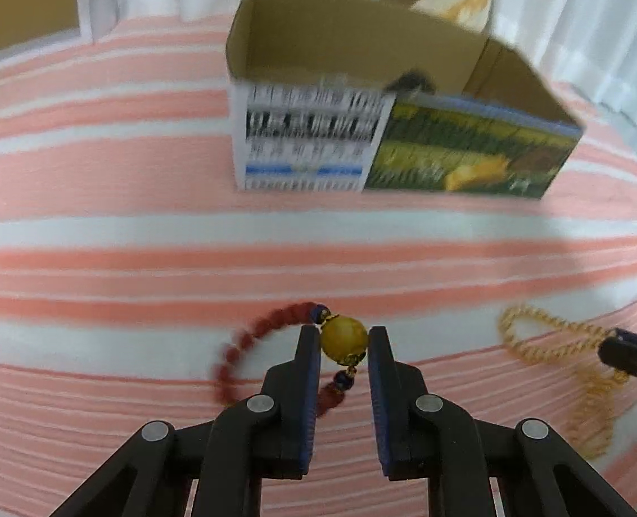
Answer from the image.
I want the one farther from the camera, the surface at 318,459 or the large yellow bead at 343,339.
the surface at 318,459
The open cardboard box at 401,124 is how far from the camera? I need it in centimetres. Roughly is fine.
19 cm
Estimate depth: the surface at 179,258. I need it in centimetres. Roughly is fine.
19 cm
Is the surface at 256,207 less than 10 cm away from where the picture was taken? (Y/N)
N
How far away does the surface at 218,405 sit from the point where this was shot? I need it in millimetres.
146 mm
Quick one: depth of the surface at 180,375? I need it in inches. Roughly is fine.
6 in
